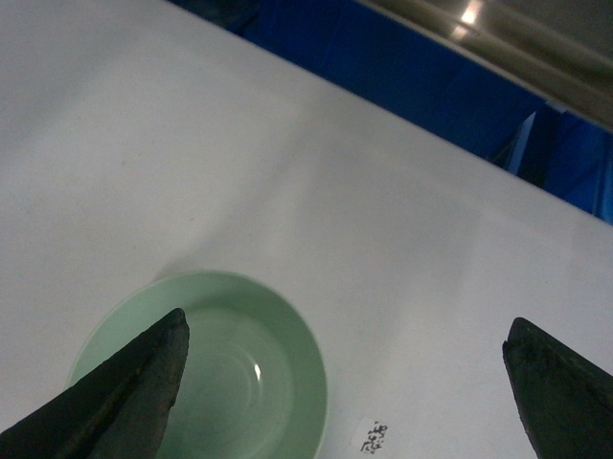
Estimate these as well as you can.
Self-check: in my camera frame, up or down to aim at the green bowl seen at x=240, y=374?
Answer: Down.
